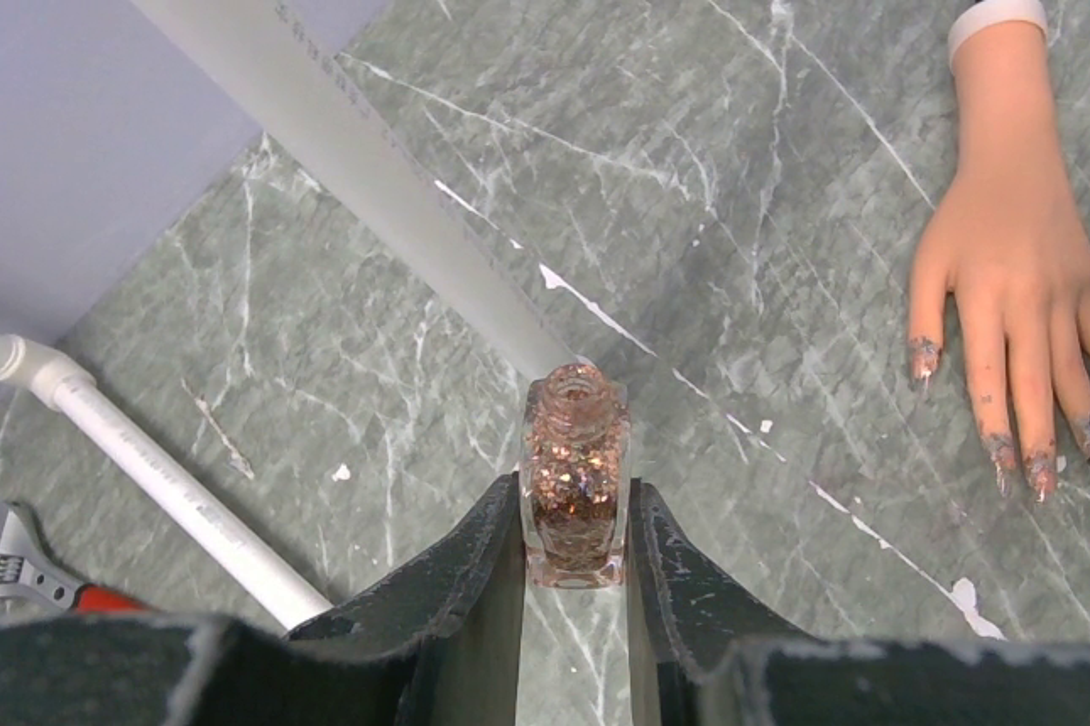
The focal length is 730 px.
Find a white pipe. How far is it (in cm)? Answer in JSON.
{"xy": [244, 37], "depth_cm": 15.7}
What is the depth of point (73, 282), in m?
0.54
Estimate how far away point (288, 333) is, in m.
0.50
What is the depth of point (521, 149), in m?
0.49
